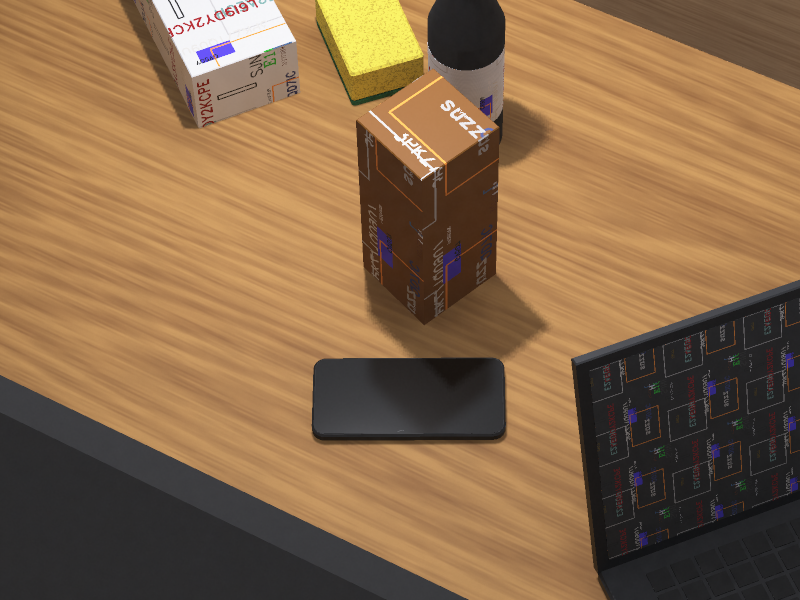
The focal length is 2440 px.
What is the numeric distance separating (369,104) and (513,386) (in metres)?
0.297

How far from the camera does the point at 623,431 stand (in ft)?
5.484

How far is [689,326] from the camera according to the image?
5.372ft

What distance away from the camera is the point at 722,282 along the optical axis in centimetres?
190.1

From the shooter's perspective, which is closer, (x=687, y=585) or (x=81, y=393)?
(x=687, y=585)

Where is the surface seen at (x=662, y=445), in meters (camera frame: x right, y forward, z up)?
(0.182, 1.693, -0.101)

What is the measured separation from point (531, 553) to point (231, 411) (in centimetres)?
25.4

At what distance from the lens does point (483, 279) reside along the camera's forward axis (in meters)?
1.900

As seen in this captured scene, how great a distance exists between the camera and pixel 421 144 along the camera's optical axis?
174.8 centimetres

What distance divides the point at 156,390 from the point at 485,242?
10.80 inches

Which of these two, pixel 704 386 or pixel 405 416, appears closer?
pixel 704 386

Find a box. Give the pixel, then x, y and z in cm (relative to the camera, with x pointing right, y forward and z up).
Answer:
[428, 195], at (2.0, 175.1, 7.5)

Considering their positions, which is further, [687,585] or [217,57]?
[217,57]

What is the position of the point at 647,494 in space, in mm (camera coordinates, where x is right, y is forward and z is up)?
(174, 1716, -137)

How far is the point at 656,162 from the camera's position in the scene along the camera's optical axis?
1.968 m

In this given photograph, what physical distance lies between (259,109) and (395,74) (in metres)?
0.116

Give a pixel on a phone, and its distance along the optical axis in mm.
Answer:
[408,399], 1835 mm

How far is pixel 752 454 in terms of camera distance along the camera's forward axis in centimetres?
173.1

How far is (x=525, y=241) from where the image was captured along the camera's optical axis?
192.6 cm
